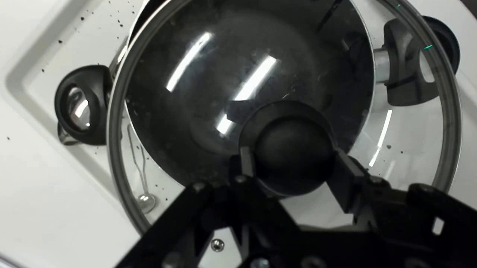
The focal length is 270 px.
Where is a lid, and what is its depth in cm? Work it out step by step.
Location: (226, 57)
Endpoints: (108, 123), (453, 74)
Size in pixels = sqrt((453 - 108)**2 + (123 - 74)**2) = 348 px
Real size ~ 25.3 cm
Depth = focal length * real size / size in pixels = 270 * 25.3 / 348 = 19.6 cm
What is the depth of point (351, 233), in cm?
9.6
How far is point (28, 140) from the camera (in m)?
0.409
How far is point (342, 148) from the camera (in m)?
0.218
